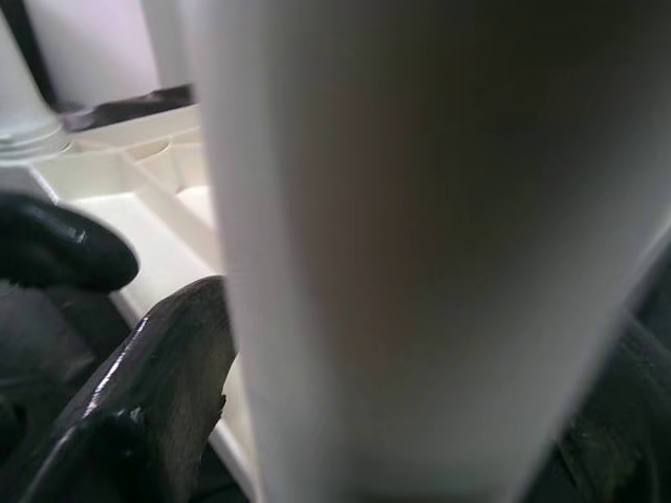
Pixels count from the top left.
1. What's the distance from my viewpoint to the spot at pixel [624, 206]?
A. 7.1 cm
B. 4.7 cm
A. 7.1 cm
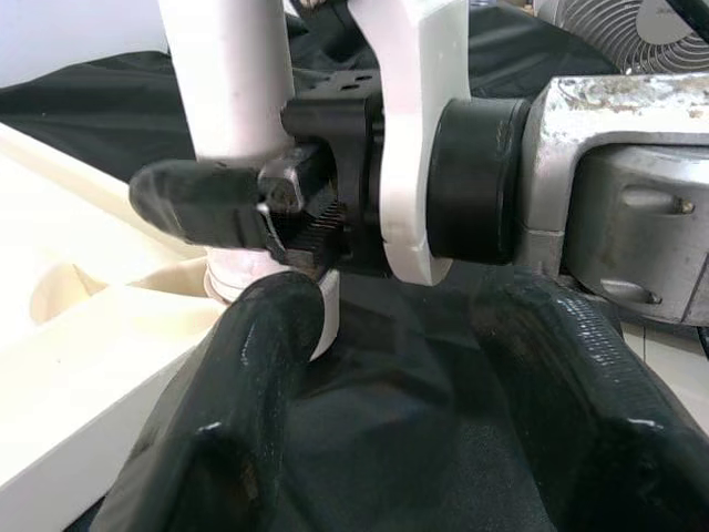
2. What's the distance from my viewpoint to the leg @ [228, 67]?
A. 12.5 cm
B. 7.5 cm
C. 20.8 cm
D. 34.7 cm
A. 12.5 cm
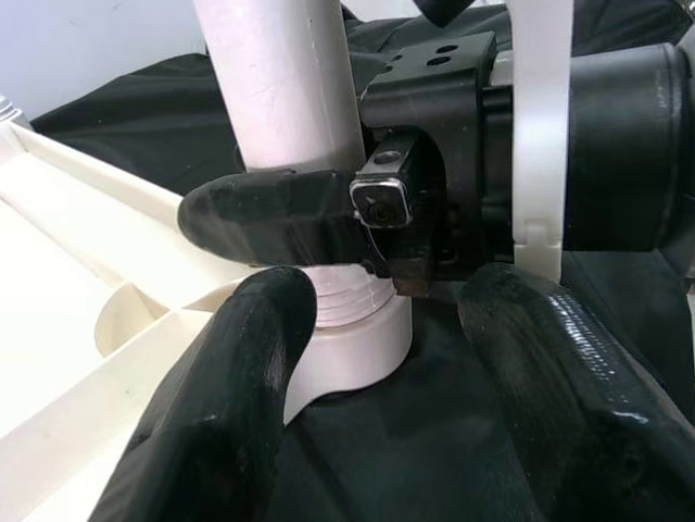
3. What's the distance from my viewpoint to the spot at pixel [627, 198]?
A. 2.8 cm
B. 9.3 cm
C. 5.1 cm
B. 9.3 cm
